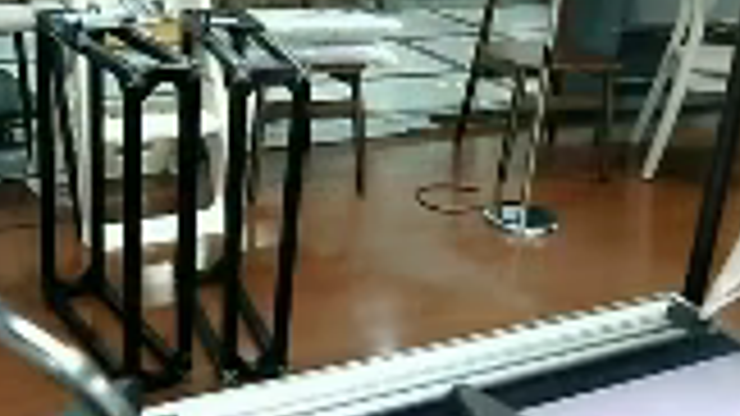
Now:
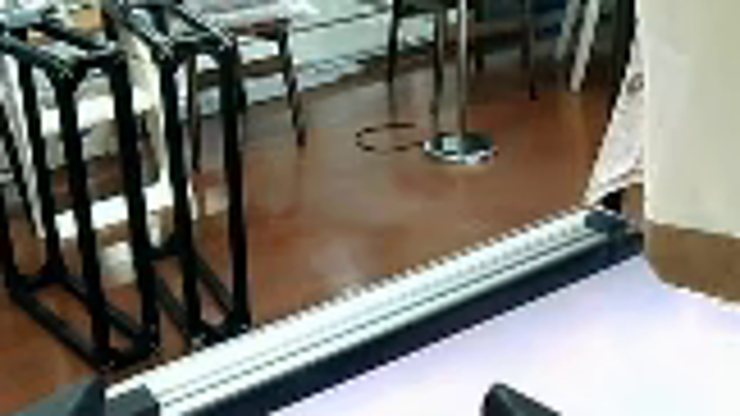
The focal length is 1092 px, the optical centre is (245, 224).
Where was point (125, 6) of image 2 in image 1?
[206, 24]
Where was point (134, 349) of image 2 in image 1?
[164, 374]
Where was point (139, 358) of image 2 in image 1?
[166, 384]
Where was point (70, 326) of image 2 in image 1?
[102, 340]
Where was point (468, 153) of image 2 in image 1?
[529, 226]
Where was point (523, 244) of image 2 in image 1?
[593, 325]
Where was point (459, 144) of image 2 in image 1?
[520, 215]
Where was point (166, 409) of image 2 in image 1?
out of view
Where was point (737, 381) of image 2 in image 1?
out of view
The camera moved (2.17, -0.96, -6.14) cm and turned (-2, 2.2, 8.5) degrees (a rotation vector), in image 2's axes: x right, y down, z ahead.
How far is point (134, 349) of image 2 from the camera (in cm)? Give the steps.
In image 1: (164, 374)
Lens distortion: small
With the camera's turn undone = (164, 374) rotated by (2, -2.2, -8.5) degrees = (143, 349)
Shift in x = 143 − 134 = 9 px, too small to triangulate
Depth ≈ 219.1 cm
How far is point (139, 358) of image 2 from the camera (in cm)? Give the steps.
In image 1: (166, 384)
Lens distortion: small
With the camera's turn undone = (166, 384) rotated by (2, -2.2, -8.5) degrees = (146, 359)
Shift in x = 146 − 139 = 7 px, too small to triangulate
Depth ≈ 218.6 cm
